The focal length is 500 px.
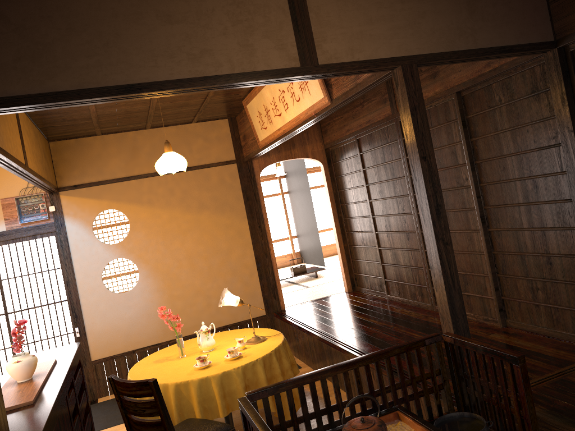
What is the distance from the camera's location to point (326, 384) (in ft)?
8.23

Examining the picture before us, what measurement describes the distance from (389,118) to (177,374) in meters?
3.20

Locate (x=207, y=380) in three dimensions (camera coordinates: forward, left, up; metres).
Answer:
(3.56, 0.57, -1.28)

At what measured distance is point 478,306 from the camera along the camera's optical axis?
14.5 ft

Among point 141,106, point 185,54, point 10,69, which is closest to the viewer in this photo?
point 10,69

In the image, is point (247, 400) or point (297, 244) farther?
point (297, 244)

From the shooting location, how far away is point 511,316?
4.11m

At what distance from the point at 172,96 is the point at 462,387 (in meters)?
3.65

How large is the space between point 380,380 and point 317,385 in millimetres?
2426

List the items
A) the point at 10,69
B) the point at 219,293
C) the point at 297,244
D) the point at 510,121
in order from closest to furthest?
the point at 10,69 → the point at 510,121 → the point at 219,293 → the point at 297,244

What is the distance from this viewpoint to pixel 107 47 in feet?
7.63

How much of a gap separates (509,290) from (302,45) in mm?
2746

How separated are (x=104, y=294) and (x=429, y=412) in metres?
4.33

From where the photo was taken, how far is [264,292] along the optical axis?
21.2 ft

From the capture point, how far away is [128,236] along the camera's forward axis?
5992 mm

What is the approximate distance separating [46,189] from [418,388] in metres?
4.28

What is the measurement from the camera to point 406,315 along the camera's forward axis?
16.8ft

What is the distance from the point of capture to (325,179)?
6861 millimetres

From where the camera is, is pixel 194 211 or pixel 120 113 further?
pixel 194 211

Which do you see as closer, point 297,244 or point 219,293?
point 219,293

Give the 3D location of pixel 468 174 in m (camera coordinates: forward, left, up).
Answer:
(4.22, -1.53, 0.23)

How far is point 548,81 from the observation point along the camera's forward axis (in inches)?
132

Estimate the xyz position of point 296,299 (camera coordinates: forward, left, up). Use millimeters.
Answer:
(7081, -124, -1399)
